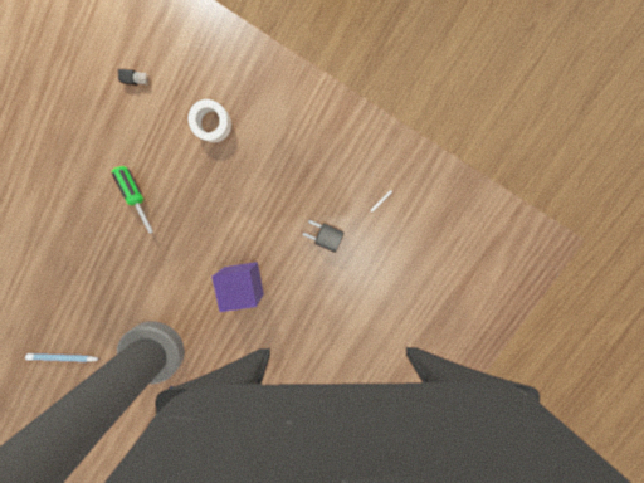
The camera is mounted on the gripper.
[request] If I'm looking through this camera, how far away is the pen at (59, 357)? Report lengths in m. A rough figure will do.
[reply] Roughly 0.43 metres.
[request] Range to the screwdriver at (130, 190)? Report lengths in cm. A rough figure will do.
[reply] Roughly 38 centimetres.
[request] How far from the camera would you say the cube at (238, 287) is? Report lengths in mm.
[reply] Roughly 371 millimetres.
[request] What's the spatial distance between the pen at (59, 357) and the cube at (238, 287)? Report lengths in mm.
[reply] Roughly 309 millimetres.
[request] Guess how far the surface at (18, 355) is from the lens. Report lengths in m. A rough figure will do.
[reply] Roughly 0.44 metres.
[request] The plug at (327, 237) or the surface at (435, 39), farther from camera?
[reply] The surface at (435, 39).
